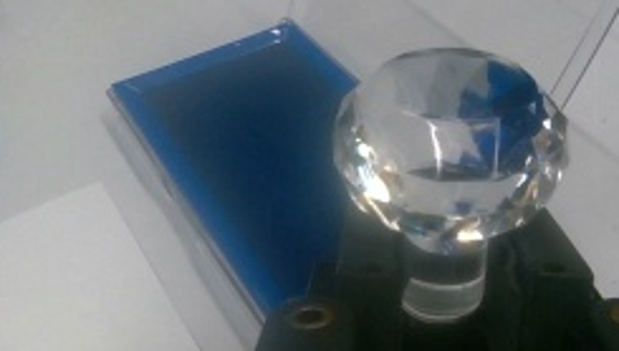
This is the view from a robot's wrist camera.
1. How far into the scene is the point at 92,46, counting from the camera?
It's roughly 28.6 cm from the lens.
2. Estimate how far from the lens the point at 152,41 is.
The camera is 28.6 cm from the point at 152,41.
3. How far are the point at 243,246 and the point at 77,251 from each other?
It comes to 6.2 cm.
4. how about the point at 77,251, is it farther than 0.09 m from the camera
Yes
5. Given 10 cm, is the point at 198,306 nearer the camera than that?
No
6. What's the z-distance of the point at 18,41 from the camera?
29.0 cm.
